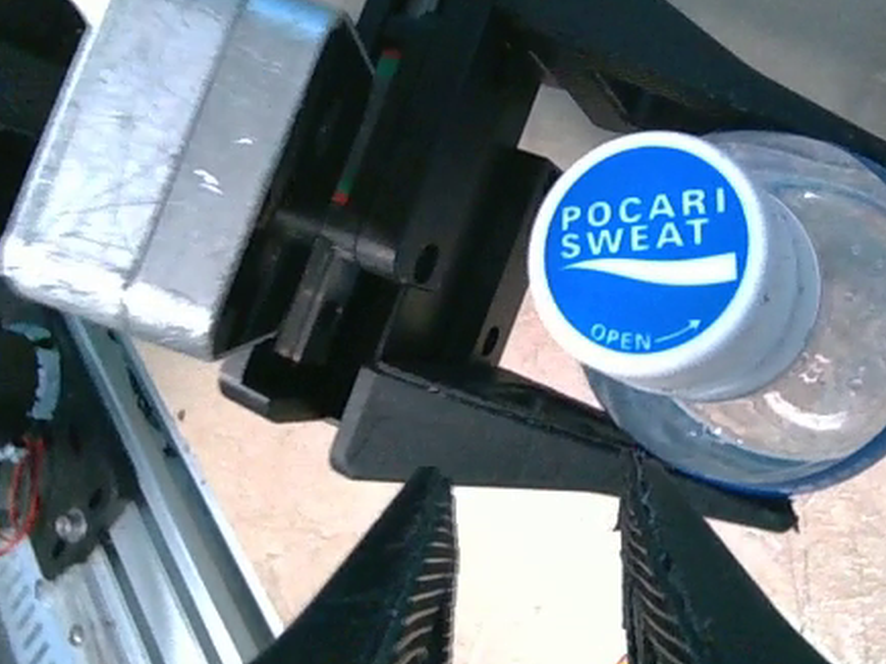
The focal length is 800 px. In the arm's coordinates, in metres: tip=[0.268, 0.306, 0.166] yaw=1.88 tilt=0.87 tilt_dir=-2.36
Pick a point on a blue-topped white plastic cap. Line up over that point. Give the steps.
Blue-topped white plastic cap: at (671, 269)
Going straight down, the gripper lands at: (805, 470)
Gap right in the image ≈ 0.019 m (measured parallel to the ground, though from here the point appears left of the landing spot)
Gap up in the image ≈ 0.026 m
Image right, in the arm's axes = (cos(yaw), sin(yaw)) = (cos(1.88), sin(1.88)) = (-0.304, 0.953)
Image up, in the arm's axes = (-sin(yaw), cos(yaw)) = (-0.953, -0.304)
Move = gap right * image right + gap up * image up = 0.019 * (-0.304, 0.953) + 0.026 * (-0.953, -0.304) = (-0.031, 0.010) m
New position = tip + move = (0.268, 0.306) + (-0.031, 0.010) = (0.237, 0.316) m
Distance to move = sqrt((-0.031)^2 + 0.010^2) = 0.033 m
Already lined up (within 0.02 m)? 0.033 >= 0.02, so no
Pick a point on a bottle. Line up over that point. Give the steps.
Bottle: at (748, 288)
Going straight down, the gripper lands at: (805, 470)
Gap right in the image ≈ 0.028 m (measured parallel to the ground, though from here the point appears left of the landing spot)
Gap up in the image ≈ 0.024 m
Image right, in the arm's axes = (cos(yaw), sin(yaw)) = (cos(1.88), sin(1.88)) = (-0.304, 0.953)
Image up, in the arm's axes = (-sin(yaw), cos(yaw)) = (-0.953, -0.304)
Move = gap right * image right + gap up * image up = 0.028 * (-0.304, 0.953) + 0.024 * (-0.953, -0.304) = (-0.031, 0.019) m
New position = tip + move = (0.268, 0.306) + (-0.031, 0.019) = (0.237, 0.325) m
Distance to move = sqrt((-0.031)^2 + 0.019^2) = 0.036 m
Already lined up (within 0.02 m)? 0.036 >= 0.02, so no
